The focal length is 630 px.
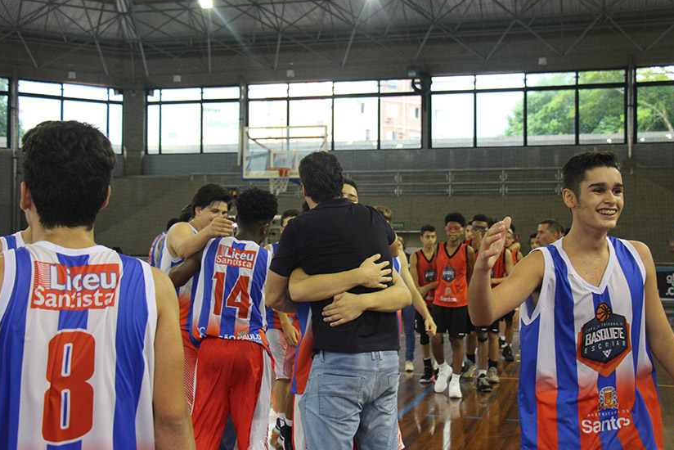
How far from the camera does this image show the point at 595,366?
8.22ft

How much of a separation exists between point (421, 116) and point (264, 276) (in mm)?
17742

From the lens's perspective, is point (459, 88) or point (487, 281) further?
point (459, 88)

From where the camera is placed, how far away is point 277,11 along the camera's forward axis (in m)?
19.8

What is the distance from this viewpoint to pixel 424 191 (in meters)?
20.3

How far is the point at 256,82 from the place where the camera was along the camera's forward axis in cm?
2229

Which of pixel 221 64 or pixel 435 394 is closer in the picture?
pixel 435 394

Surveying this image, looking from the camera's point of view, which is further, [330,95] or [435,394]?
[330,95]

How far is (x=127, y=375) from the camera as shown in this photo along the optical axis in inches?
65.2

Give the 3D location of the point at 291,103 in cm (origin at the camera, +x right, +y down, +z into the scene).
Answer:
(-160, -429, 2230)

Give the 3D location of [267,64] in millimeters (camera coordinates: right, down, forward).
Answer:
(-2370, -5511, 21637)

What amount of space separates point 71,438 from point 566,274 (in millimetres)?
1895

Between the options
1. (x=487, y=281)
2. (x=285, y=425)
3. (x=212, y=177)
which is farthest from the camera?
(x=212, y=177)

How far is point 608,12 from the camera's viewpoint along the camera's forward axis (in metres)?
18.1

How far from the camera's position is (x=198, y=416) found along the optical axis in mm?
3595

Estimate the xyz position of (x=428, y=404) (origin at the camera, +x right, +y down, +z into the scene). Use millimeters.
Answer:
(1017, 2003, 7055)

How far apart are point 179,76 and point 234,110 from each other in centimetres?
224

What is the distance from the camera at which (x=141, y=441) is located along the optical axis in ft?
5.50

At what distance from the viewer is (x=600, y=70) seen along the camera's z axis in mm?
19834

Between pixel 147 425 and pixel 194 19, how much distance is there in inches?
801

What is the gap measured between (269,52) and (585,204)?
20435mm

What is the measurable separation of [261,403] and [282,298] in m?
1.06

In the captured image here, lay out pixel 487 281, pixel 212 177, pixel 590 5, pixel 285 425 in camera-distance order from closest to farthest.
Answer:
1. pixel 487 281
2. pixel 285 425
3. pixel 590 5
4. pixel 212 177
